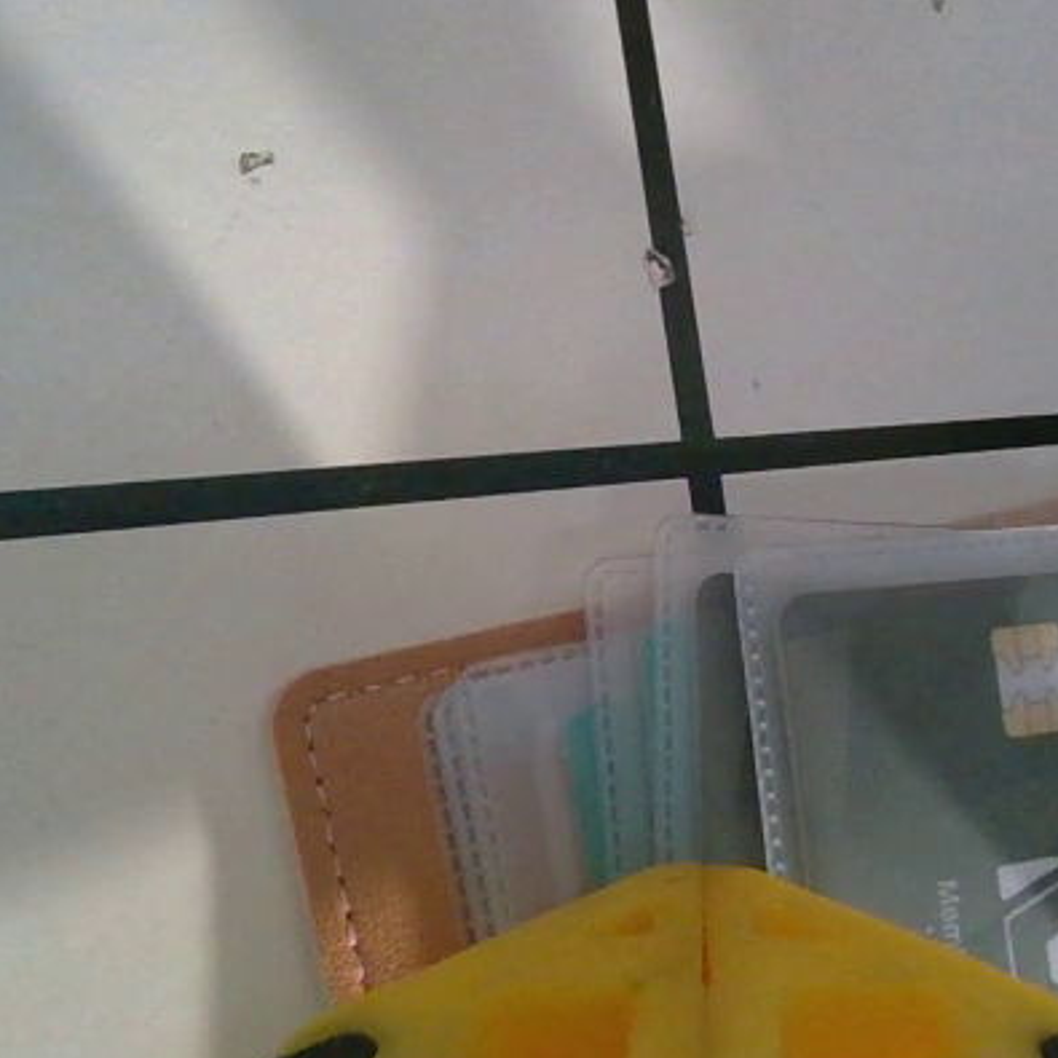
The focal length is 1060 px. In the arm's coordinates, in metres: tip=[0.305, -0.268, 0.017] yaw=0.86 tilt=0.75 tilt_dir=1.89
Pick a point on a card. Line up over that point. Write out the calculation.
Card: pixel (1003, 724)
Spot straight below the gripper: (639, 904)
Offset right in the picture ≈ 0.034 m
Offset up in the picture ≈ 0.017 m
Picture right, in the arm's axes = (cos(yaw), sin(yaw)) = (cos(0.86), sin(0.86)) = (0.652, 0.758)
Picture up, in the arm's axes = (-sin(yaw), cos(yaw)) = (-0.758, 0.652)
Move = offset right × picture right + offset up × picture up = 0.034 × (0.652, 0.758) + 0.017 × (-0.758, 0.652) = (0.009, 0.037) m
New position = tip + move = (0.305, -0.268) + (0.009, 0.037) = (0.314, -0.231) m
Distance to move = √(0.009² + 0.037²) = 0.038 m
Lined up to begin with (within 0.02 m)? 0.038 ≥ 0.02, so no
